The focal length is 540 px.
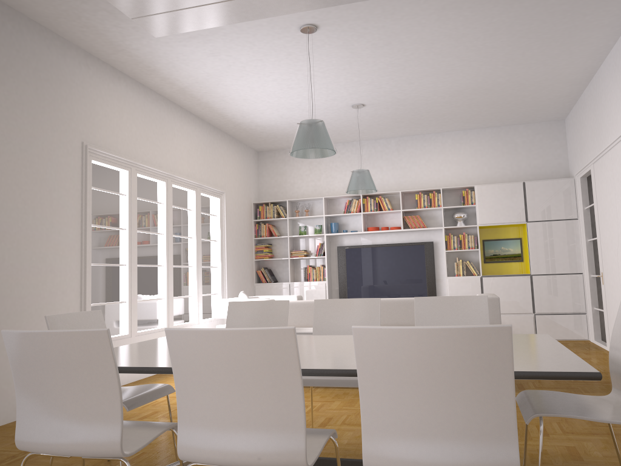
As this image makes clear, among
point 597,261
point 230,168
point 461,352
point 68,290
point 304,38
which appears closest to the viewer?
point 461,352

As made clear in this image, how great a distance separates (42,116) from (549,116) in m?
7.29

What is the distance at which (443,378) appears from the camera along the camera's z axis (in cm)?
162

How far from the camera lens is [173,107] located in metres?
7.23

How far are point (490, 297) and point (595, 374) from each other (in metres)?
3.13

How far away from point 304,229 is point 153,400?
22.4 feet

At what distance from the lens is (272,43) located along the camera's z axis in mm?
5549

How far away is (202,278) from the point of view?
7.82 meters

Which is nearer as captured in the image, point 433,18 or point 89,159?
point 433,18

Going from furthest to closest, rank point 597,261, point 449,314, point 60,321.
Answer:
point 597,261 > point 449,314 > point 60,321

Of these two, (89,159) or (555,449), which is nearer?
(555,449)

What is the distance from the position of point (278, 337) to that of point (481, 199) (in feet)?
24.7

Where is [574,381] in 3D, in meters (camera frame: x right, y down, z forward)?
(2.53, 1.53, 5.15)

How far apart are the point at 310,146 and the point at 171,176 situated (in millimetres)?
2821

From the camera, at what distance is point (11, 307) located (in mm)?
4455

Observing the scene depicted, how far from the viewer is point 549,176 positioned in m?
8.78

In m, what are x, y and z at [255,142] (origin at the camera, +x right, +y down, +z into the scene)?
(-0.97, -1.40, 9.51)

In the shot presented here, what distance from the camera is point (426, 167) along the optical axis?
30.6ft

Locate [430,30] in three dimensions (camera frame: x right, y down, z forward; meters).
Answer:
(1.20, -1.92, 5.38)

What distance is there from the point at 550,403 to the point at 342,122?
6542 mm

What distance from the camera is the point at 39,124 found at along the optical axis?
16.0ft

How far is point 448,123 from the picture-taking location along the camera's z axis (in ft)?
28.7
